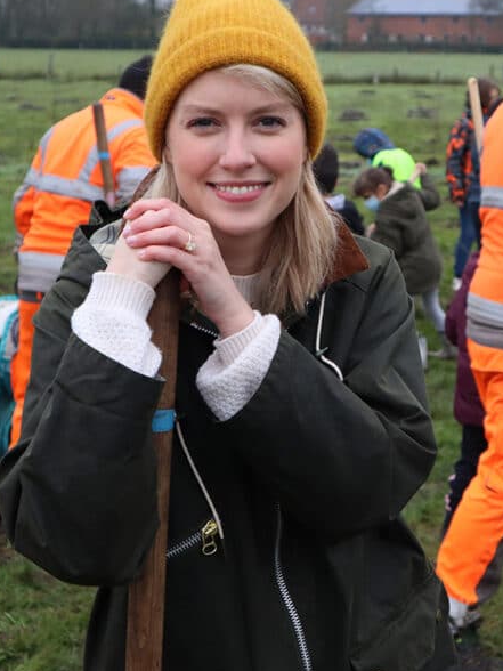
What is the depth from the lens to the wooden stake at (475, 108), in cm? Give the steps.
Edge pixels: (471, 77), (482, 146)
Actual size across the view ≈ 42.4 cm
Apparent size = √((482 − 471)² + (146 − 77)²) = 70 px
Focal length ≈ 1060 px
Depth = focal length × actual size ÷ apparent size = 1060 × 42.4 ÷ 70 = 642.1 cm
